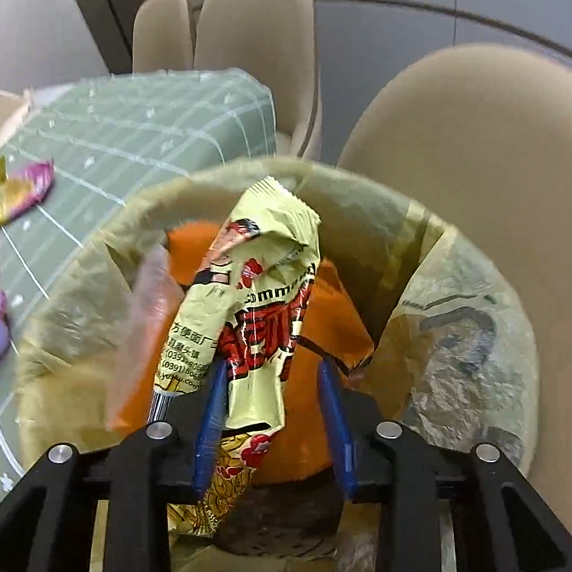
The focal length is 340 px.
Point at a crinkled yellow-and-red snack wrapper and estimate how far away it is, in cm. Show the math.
Location: (245, 302)
Edges: (166, 342), (288, 368)
Apparent span = √((288 - 166)² + (368 - 342)²) = 125 px
Real span ≈ 4.0 cm
Depth = focal length · real span / apparent span = 340 · 4.0 / 125 = 10.9 cm
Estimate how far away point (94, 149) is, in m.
0.334
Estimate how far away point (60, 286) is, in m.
0.126
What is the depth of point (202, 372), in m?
0.100
